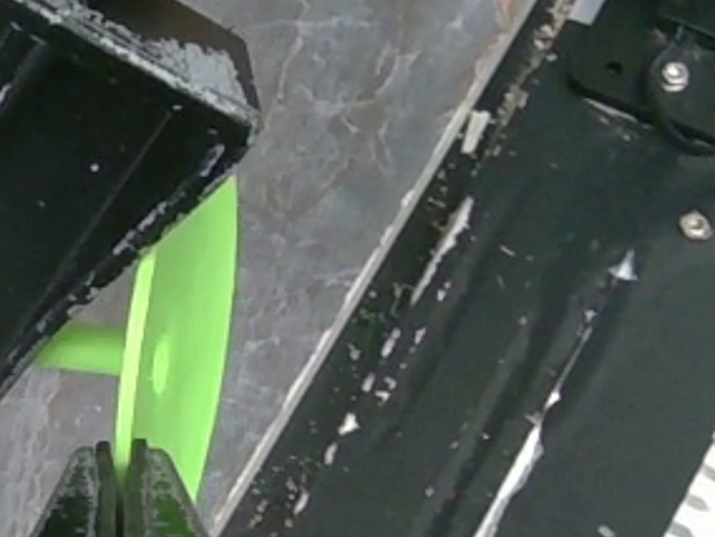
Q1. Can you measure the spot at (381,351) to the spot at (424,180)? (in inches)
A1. 2.7 in.

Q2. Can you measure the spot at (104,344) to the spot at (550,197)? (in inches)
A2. 11.1 in.

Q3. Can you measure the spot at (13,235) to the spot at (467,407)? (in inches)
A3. 11.1 in.

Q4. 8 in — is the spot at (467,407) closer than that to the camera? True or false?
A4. False.

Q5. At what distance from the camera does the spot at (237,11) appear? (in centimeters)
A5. 45.3 cm.

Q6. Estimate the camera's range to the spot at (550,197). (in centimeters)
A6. 42.0 cm.

